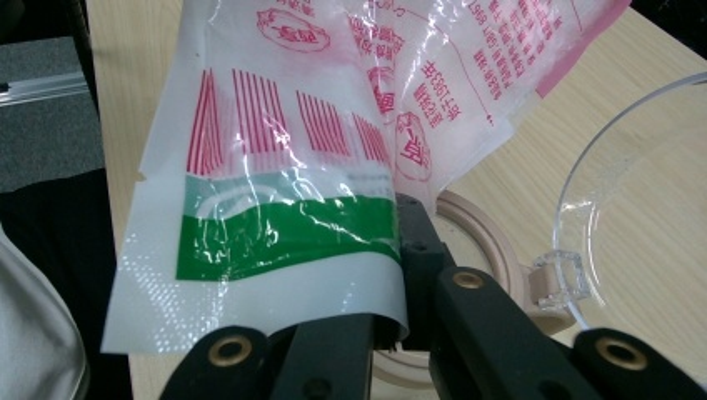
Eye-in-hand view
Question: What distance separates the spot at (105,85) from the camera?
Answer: 302 millimetres

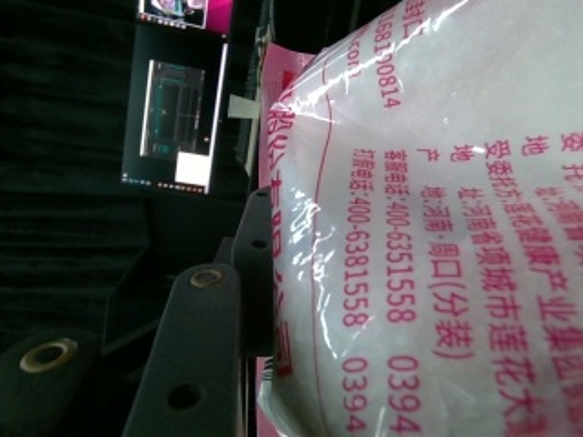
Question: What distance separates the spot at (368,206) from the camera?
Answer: 83 millimetres

